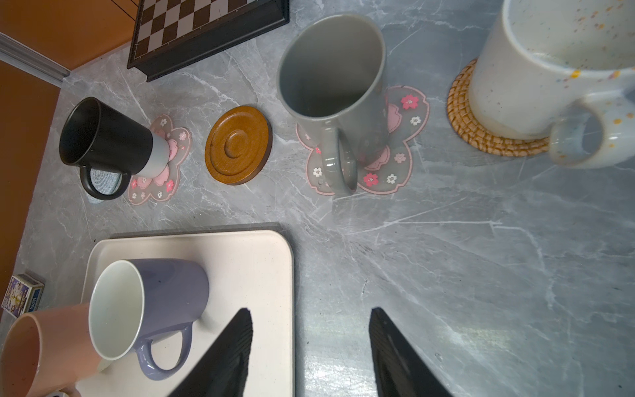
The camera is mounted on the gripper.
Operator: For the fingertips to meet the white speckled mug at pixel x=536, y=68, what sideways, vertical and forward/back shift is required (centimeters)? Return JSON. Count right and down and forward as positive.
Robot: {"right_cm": 13.3, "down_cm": -8.9, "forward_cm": 8.2}
